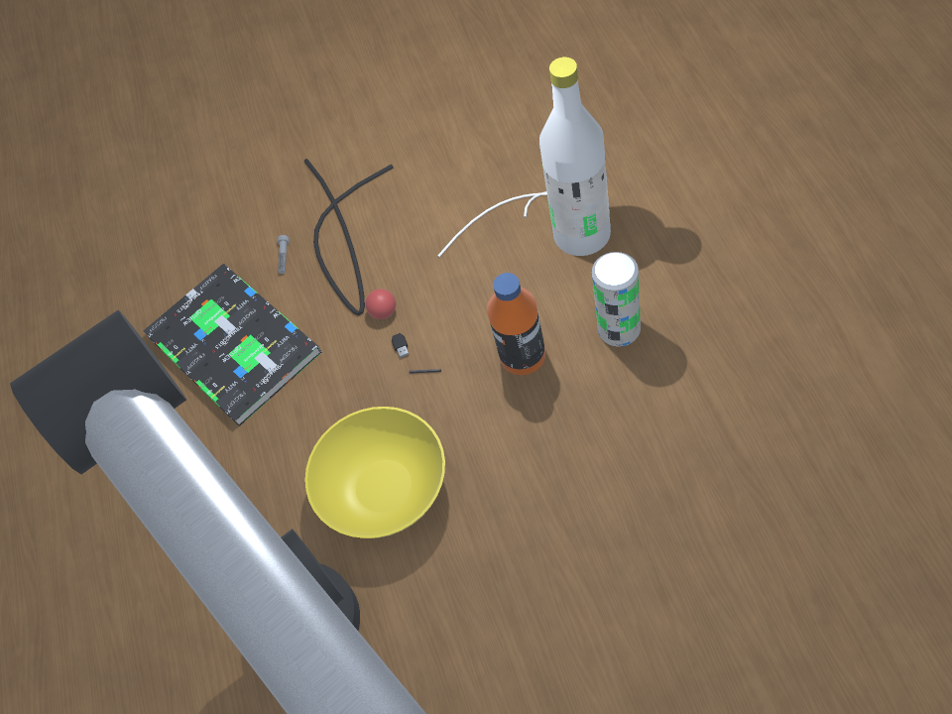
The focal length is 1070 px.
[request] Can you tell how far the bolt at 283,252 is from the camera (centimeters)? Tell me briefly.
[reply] 147cm, roughly.
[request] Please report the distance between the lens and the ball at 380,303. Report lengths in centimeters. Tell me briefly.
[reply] Roughly 137cm from the viewpoint.
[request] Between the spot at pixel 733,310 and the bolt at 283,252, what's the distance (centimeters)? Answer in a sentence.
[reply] The distance is about 61cm.
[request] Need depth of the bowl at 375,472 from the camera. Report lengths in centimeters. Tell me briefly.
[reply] About 129cm.
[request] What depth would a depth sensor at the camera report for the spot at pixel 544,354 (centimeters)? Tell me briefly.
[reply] About 133cm from the camera.
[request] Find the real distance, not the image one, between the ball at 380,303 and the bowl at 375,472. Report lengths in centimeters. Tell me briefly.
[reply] roughly 22cm
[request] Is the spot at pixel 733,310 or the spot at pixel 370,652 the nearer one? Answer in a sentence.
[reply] I'd say the spot at pixel 370,652.
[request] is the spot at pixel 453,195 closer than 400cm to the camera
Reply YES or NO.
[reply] YES
